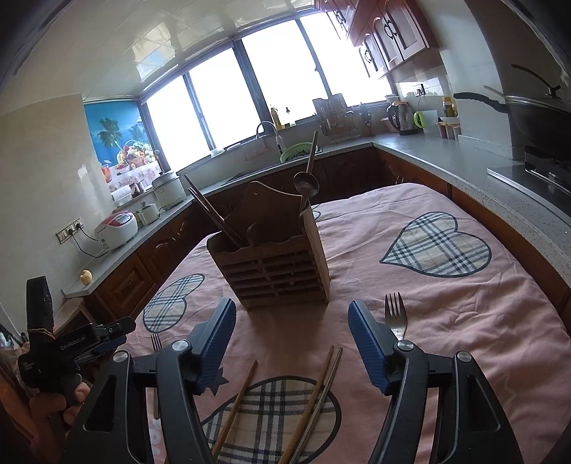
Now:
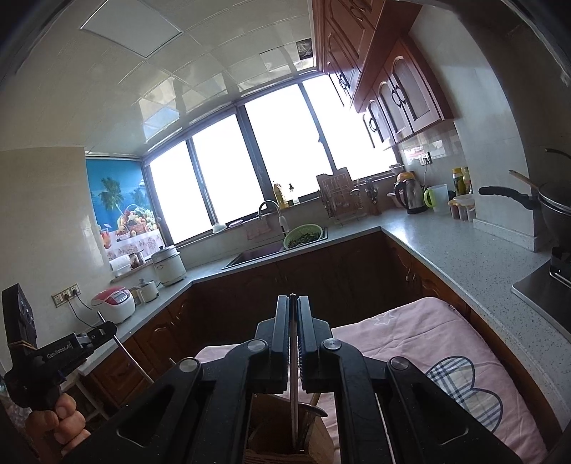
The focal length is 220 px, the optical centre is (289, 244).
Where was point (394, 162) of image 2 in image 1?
[390, 93]
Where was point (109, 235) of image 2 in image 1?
[110, 169]
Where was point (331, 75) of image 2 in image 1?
[328, 12]
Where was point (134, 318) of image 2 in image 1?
[136, 238]
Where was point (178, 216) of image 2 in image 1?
[177, 145]
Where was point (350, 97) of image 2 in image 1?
[346, 31]
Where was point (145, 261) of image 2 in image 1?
[145, 190]
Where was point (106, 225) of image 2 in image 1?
[107, 161]
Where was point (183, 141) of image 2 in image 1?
[180, 76]
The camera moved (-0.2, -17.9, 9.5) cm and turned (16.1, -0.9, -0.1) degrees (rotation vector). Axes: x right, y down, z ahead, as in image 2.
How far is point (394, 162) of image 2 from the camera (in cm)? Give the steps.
Same point in image 1: (390, 93)
Lens distortion: too large to triangulate
Depth by eye ≈ 185.1 cm
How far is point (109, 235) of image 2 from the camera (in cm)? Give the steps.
Same point in image 1: (110, 169)
Lens distortion: too large to triangulate
Depth by eye ≈ 150.7 cm
